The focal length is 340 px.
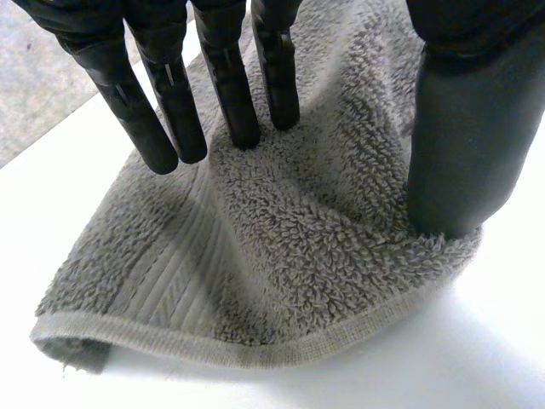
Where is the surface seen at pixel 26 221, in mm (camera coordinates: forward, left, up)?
(304, 226, -13)

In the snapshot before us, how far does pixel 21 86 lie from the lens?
489mm

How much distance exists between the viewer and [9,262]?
26.3 cm

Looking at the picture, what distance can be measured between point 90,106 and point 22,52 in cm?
11.4

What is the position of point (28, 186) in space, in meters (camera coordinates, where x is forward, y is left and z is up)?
(0.376, 0.278, 0.024)

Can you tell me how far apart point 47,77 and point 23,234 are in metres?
0.331

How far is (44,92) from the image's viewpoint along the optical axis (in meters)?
0.507

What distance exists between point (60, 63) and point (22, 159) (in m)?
0.161

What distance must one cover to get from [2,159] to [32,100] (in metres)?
0.102

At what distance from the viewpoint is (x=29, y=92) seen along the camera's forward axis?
497 mm

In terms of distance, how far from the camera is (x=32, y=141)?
0.520 meters

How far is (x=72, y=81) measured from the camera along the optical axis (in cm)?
52.1

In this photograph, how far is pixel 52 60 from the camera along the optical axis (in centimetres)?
49.8

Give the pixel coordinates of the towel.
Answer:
[281, 282]

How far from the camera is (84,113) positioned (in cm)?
48.2
